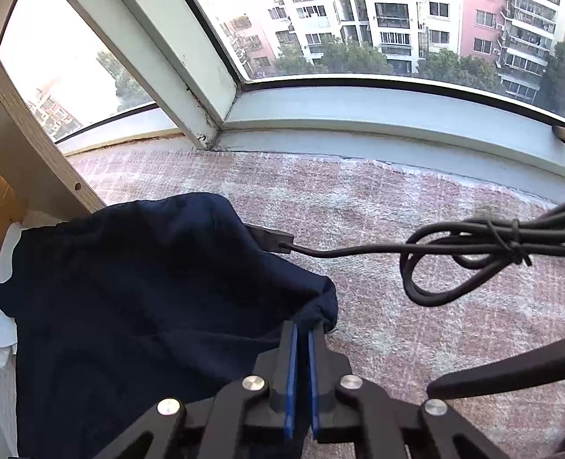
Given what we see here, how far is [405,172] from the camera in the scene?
16.6cm

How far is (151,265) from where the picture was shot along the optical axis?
0.568ft

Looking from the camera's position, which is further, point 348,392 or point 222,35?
point 222,35

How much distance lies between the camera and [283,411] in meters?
0.06

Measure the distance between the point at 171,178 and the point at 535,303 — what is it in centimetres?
29.6

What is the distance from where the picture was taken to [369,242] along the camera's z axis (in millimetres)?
156

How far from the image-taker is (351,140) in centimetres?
18.9

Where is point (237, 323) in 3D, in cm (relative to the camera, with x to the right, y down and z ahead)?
(-2.6, 5.2, 14.9)

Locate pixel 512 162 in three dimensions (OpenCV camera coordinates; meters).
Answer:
(0.158, -0.052, 0.140)

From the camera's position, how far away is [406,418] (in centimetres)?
5.4

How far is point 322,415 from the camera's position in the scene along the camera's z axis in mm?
58

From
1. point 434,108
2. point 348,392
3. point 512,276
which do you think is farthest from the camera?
point 434,108

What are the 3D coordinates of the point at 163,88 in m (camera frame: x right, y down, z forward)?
(-0.094, -0.112, 0.184)

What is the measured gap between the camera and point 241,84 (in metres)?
0.23

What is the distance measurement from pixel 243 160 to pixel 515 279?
0.21 meters

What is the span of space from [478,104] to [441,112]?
3.4 cm

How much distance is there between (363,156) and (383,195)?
1.35 inches

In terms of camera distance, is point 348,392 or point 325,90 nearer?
point 348,392

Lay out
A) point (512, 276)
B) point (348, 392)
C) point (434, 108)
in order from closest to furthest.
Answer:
point (348, 392)
point (512, 276)
point (434, 108)

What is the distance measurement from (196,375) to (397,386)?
4.38 inches

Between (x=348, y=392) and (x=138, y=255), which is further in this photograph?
(x=138, y=255)

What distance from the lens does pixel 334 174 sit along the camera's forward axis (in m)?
0.18

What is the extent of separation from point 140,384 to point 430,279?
0.19m
